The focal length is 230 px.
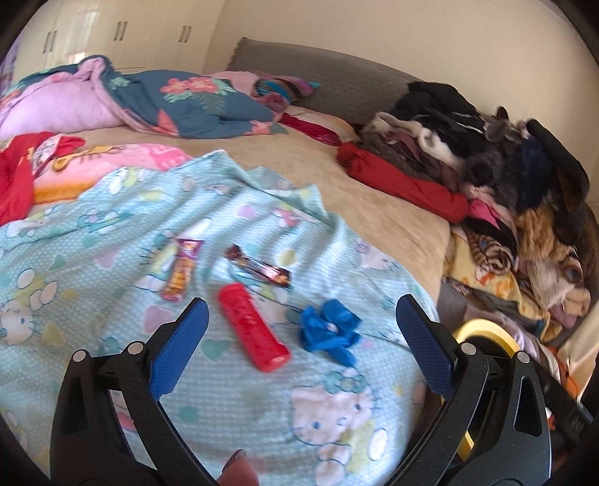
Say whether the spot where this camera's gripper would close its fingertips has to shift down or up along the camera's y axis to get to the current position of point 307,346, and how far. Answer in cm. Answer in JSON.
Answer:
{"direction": "down", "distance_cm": 7.1}

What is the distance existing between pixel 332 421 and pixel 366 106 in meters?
1.53

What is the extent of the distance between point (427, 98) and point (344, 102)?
2.031 feet

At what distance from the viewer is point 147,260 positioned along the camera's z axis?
0.24m

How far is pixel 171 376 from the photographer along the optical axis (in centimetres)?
6.5

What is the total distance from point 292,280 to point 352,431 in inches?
7.68

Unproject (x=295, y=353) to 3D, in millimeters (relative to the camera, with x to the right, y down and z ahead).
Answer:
(-3, 116, 211)

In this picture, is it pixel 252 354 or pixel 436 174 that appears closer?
pixel 252 354

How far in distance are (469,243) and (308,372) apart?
2.749 ft

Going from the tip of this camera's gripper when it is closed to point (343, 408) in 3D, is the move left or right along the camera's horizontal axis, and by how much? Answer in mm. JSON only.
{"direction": "right", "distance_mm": 42}

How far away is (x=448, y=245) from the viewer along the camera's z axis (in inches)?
30.04

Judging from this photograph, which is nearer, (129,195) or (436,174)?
(129,195)

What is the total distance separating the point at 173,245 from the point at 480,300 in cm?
102.2

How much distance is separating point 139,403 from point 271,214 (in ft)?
1.12

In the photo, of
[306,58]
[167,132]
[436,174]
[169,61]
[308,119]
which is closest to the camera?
[167,132]

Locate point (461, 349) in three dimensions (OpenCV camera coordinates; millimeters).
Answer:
(60, 41, 62)

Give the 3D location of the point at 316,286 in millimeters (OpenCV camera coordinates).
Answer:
(23, 63, 295)

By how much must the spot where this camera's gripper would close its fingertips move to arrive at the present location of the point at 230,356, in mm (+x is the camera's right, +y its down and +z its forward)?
(-64, 75, 57)

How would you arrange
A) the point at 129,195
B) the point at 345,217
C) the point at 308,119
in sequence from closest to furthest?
1. the point at 129,195
2. the point at 345,217
3. the point at 308,119

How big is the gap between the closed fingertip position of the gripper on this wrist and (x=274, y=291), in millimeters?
140

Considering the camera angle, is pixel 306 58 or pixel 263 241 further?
pixel 306 58

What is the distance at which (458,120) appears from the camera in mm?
723

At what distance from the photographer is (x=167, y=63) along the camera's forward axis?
66.68 inches

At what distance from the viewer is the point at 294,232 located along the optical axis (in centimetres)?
35.7

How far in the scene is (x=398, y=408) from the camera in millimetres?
180

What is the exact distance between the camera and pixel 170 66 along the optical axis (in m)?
1.75

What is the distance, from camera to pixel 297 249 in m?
0.33
